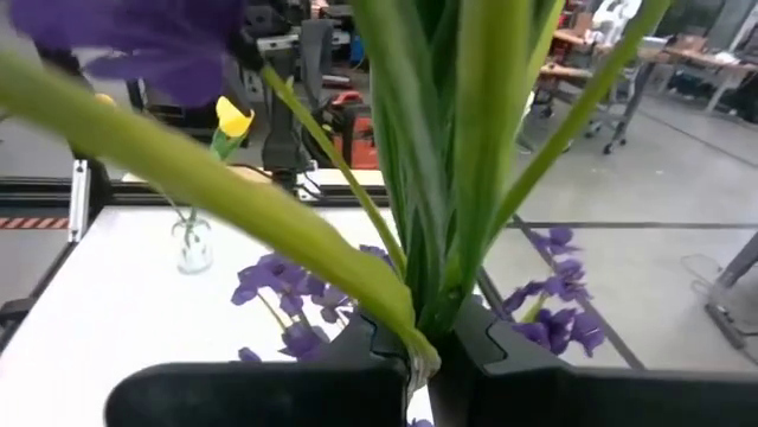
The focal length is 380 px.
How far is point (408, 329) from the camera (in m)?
0.07
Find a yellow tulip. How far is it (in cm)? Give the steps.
Pixel: (235, 122)
Endpoints: (217, 112), (248, 127)
Apparent size = √((248 - 217)² + (127 - 112)²) = 34 px
Actual size ≈ 4.4 cm
Distance = focal length × actual size / apparent size = 380 × 4.4 / 34 = 49.2 cm
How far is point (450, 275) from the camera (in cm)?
8.0
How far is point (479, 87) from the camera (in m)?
0.06
